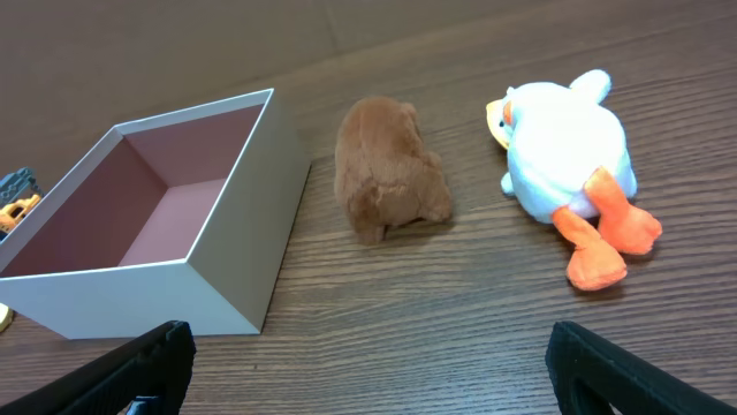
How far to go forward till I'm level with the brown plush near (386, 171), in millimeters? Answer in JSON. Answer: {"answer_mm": 172}
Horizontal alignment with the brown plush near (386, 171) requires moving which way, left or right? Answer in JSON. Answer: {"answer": "right"}
